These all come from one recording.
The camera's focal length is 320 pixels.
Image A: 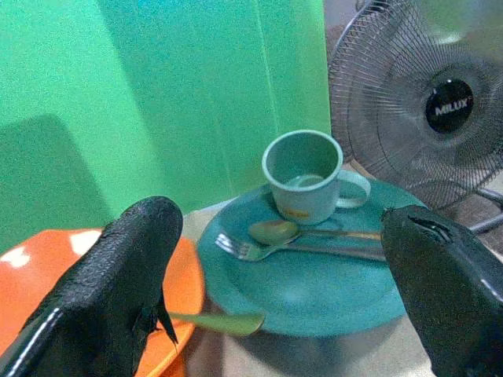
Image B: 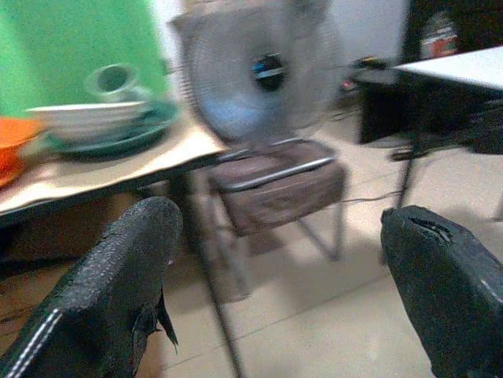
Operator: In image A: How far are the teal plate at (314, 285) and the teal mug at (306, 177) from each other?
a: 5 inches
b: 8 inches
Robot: a
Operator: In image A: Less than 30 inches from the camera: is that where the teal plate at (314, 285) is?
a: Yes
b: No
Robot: a
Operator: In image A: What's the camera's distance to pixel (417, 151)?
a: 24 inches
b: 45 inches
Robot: a
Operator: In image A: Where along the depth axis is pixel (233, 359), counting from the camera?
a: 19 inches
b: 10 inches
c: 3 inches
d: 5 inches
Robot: b
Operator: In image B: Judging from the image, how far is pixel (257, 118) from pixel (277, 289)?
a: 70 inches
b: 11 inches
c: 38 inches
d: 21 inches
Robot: d
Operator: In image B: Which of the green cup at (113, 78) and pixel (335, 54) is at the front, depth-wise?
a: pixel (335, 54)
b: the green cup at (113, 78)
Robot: b
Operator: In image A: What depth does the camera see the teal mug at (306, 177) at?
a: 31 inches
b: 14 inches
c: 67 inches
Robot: b
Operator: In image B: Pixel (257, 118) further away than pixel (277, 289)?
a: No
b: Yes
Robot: a
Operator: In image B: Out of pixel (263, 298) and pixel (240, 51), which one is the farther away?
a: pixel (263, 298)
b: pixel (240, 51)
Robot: a
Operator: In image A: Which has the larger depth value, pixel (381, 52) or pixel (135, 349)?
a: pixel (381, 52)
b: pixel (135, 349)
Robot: a
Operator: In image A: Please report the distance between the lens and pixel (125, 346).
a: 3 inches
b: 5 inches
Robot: a
